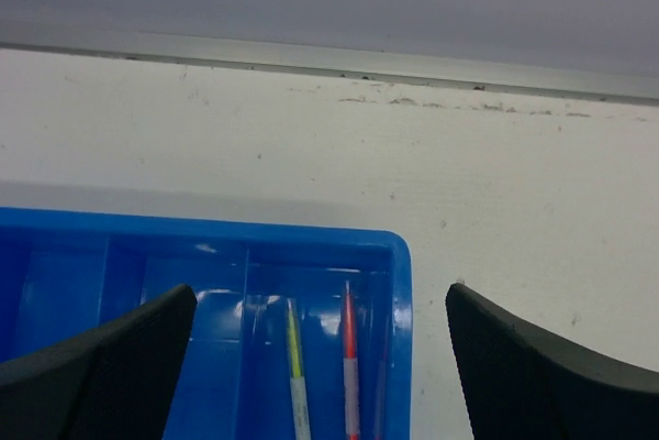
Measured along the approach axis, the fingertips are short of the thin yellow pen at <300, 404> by 0.029m.
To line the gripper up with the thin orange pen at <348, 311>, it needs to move 0.015m right.
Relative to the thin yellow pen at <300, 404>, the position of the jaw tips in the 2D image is higher.
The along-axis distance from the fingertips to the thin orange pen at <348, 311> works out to 0.084m.
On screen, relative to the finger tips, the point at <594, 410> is lower.
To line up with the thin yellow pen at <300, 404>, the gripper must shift left.
